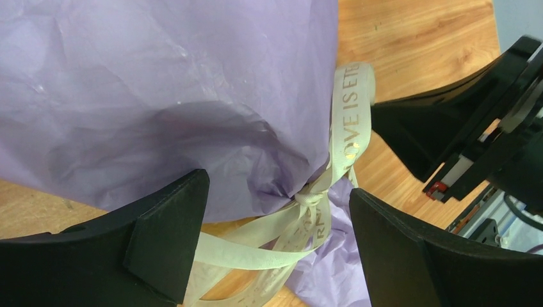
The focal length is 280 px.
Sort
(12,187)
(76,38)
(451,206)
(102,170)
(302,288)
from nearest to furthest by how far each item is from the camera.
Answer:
(76,38) < (102,170) < (12,187) < (302,288) < (451,206)

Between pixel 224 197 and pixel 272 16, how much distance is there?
94 millimetres

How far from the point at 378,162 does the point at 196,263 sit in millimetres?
211

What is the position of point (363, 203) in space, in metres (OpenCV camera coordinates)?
(0.039, 0.021, 0.123)

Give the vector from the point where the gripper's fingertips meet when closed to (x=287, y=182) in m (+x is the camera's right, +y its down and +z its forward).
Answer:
(0.008, -0.003, 0.017)

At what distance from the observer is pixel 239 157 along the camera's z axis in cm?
14.6

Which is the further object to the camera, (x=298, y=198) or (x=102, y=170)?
(x=298, y=198)

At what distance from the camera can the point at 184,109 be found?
0.104 meters

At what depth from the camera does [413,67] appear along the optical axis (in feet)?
1.070

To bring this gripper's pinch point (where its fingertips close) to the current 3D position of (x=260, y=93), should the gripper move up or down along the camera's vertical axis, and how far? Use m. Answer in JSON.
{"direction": "up", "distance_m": 0.045}

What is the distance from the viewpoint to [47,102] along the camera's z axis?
0.087 metres

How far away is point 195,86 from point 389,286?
99 mm

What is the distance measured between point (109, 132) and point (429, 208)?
37.0 centimetres

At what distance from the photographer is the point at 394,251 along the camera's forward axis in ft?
0.296

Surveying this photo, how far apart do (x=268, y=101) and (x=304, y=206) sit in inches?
3.49

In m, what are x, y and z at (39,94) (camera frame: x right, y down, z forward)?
(-0.074, -0.019, 0.085)

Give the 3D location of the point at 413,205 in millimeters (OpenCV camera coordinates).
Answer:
(168, 61, 337)

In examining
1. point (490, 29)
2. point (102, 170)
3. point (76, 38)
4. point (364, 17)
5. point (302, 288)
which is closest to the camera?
point (76, 38)

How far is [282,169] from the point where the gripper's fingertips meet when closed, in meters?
0.015

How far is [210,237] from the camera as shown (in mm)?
173

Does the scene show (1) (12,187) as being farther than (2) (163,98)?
Yes

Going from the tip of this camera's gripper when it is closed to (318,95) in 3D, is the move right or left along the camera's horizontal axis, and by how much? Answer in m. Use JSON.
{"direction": "right", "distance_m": 0.022}

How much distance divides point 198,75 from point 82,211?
5.23 inches

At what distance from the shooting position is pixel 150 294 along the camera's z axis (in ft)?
0.288

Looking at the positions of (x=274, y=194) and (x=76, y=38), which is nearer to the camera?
(x=76, y=38)

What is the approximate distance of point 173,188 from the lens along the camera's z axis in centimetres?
11.7

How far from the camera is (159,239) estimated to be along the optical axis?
0.094 m
